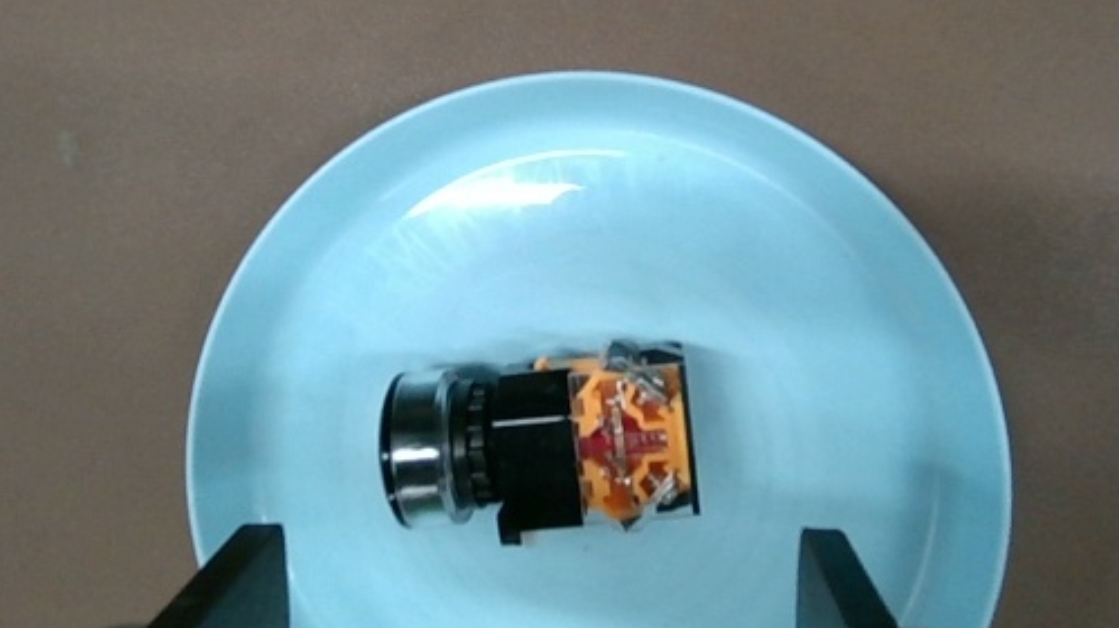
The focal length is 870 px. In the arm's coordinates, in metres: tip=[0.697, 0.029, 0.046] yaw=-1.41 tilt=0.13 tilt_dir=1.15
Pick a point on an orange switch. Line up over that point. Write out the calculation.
Orange switch: at (546, 451)
Spot straight below the gripper: (557, 540)
Gap right in the image ≈ -0.002 m
Gap up in the image ≈ 0.019 m
Image right, in the arm's axes = (cos(yaw), sin(yaw)) = (cos(-1.41), sin(-1.41)) = (0.160, -0.987)
Image up, in the arm's axes = (-sin(yaw), cos(yaw)) = (0.987, 0.160)
Move = gap right · image right + gap up · image up = -0.002 · (0.160, -0.987) + 0.019 · (0.987, 0.160) = (0.018, 0.005) m
Target = tip + move = (0.697, 0.029) + (0.018, 0.005) = (0.715, 0.034) m
Distance to move = √(0.018² + 0.005²) = 0.019 m
Lined up already (within 0.02 m)? 0.019 < 0.02, so yes
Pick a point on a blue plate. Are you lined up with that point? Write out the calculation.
Blue plate: at (882, 306)
Spot straight below the gripper: (557, 540)
Gap right in the image ≈ 0.071 m
Gap up in the image ≈ 0.047 m
Image right, in the arm's axes = (cos(yaw), sin(yaw)) = (cos(-1.41), sin(-1.41)) = (0.160, -0.987)
Image up, in the arm's axes = (-sin(yaw), cos(yaw)) = (0.987, 0.160)
Move = gap right · image right + gap up · image up = 0.071 · (0.160, -0.987) + 0.047 · (0.987, 0.160) = (0.058, -0.063) m
Target = tip + move = (0.697, 0.029) + (0.058, -0.063) = (0.755, -0.034) m
Distance to move = √(0.058² + (-0.063)²) = 0.086 m
Lined up (within 0.02 m)? 0.086 ≥ 0.02, so no
